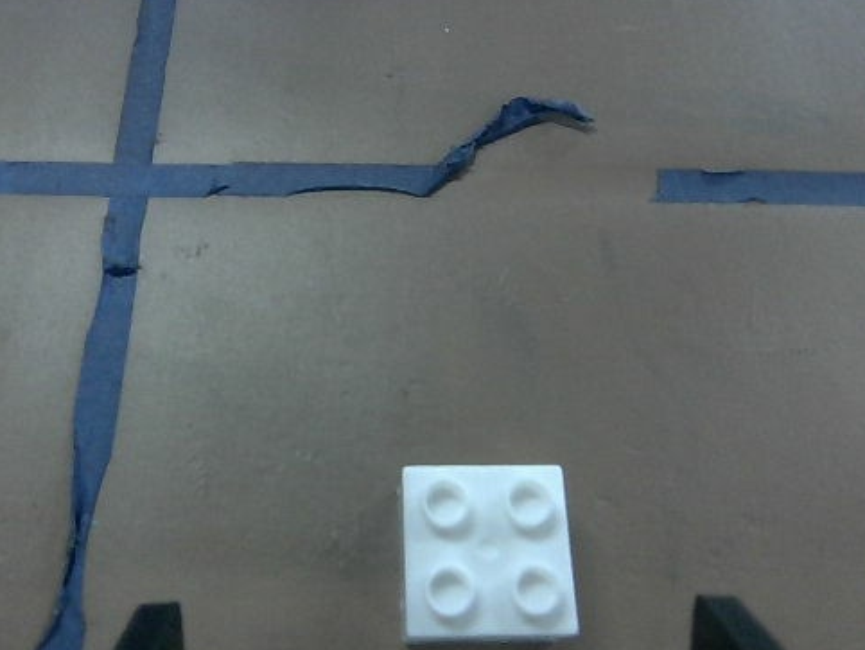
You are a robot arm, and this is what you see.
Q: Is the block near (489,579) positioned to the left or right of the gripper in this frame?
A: Right
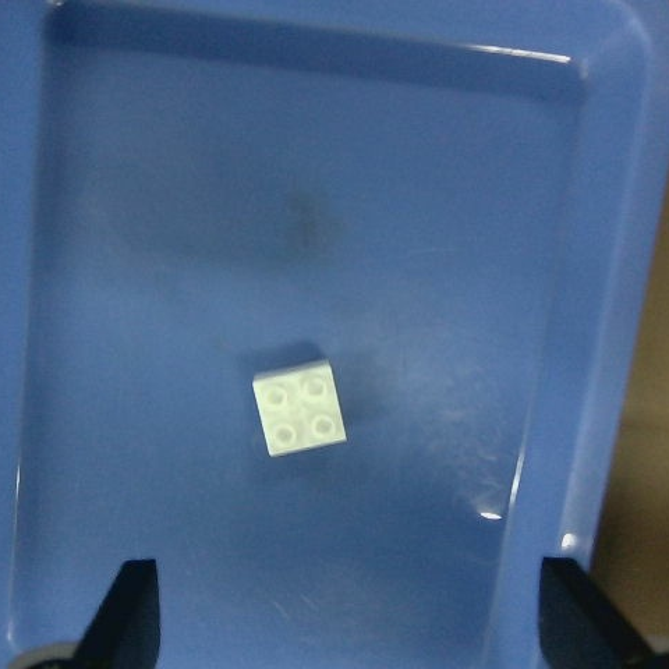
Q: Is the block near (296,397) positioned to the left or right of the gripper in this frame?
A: Left
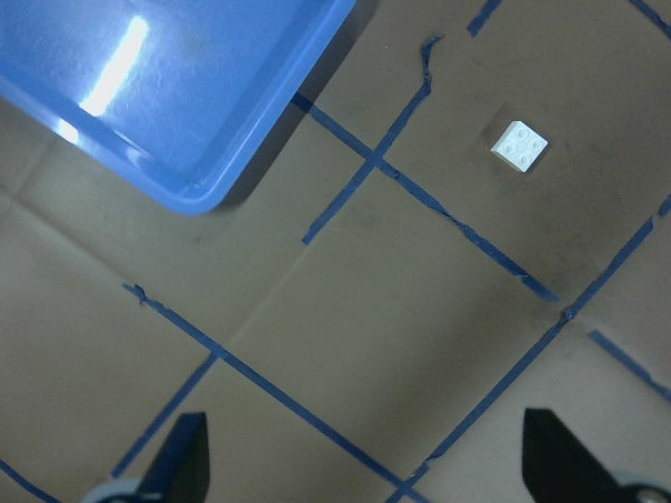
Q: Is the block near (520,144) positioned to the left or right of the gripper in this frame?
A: Right
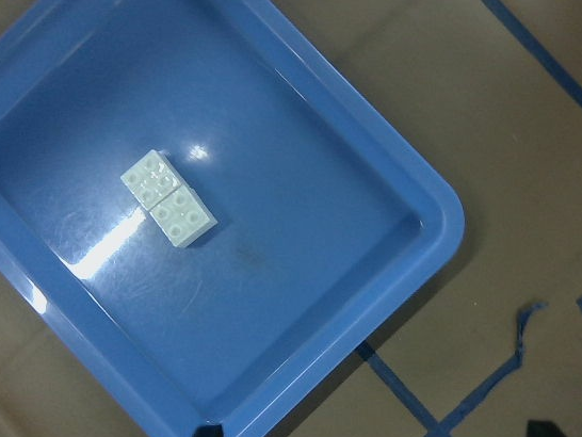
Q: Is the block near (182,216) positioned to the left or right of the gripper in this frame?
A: Left
